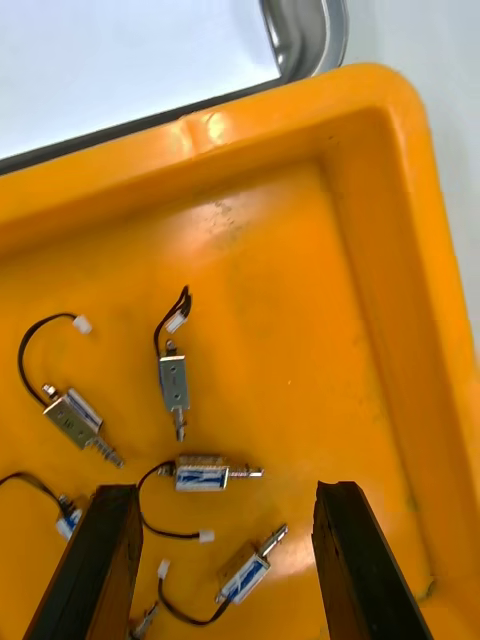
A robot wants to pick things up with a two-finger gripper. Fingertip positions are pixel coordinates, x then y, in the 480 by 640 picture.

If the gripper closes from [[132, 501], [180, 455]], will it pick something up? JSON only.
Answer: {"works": false, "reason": "misses"}

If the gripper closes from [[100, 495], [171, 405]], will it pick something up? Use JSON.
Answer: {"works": false, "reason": "slips"}

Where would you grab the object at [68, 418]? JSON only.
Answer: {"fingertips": [[62, 447], [109, 397]]}

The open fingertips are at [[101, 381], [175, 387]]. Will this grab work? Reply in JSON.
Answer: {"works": false, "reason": "finger_hits_object"}

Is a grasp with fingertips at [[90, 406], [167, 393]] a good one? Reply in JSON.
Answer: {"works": false, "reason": "finger_hits_object"}

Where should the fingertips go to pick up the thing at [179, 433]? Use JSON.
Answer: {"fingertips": [[144, 393], [208, 378]]}

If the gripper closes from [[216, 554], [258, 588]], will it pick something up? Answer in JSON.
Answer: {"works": true}

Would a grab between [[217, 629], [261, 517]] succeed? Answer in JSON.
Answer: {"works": true}

